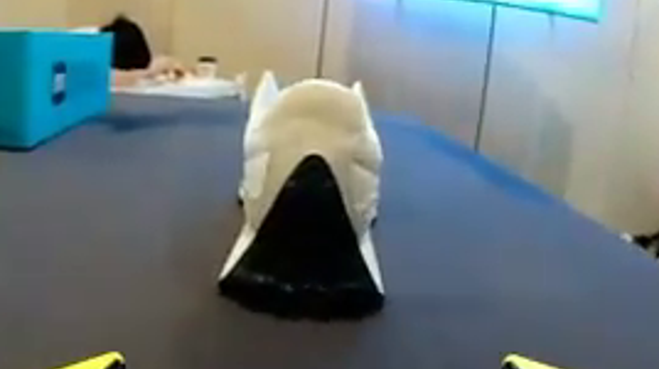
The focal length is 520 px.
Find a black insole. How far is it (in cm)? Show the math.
Position in the image: (303, 266)
Endpoints: (263, 220), (381, 296)
Span in the image = sqrt((381 - 263)^2 + (296 - 220)^2) = 140 px
Physical span ≈ 7.8 cm
Depth = focal length * physical span / span in the image = 520 * 7.8 / 140 = 29.0 cm
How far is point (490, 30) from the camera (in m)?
2.305
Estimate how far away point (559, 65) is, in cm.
232.8
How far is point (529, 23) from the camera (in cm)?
228.2
